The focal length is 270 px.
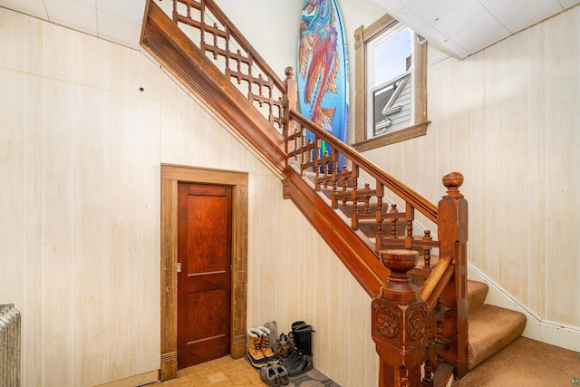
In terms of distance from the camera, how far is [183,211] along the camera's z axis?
2822 mm

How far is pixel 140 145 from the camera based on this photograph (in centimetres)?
255

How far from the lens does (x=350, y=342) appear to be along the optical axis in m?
2.31

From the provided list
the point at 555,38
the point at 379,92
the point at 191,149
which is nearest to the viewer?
the point at 555,38

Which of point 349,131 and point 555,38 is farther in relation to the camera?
point 349,131

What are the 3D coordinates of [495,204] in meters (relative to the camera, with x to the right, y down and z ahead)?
(1.71, 0.09, 2.25)

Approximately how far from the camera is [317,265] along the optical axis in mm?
2717

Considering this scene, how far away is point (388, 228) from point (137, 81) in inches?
111

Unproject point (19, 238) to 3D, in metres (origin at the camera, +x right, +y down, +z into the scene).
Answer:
(-2.05, 0.34, 2.05)

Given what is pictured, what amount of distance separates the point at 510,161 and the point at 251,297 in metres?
2.79

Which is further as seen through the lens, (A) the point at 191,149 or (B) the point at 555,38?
(A) the point at 191,149

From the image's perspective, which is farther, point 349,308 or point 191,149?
point 191,149

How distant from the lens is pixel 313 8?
4.11 metres

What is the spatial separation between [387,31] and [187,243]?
137 inches

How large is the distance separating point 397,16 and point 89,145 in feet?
8.95

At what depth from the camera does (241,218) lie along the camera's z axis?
10.0 ft

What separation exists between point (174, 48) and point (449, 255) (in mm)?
2922

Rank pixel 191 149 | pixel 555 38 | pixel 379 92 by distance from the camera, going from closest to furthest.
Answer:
pixel 555 38 < pixel 191 149 < pixel 379 92

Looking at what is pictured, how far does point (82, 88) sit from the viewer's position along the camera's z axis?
233cm

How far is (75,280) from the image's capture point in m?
2.24

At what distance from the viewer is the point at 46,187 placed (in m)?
2.16

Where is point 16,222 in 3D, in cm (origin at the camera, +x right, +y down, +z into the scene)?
(-206, 22, 204)

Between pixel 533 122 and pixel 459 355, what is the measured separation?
178 centimetres
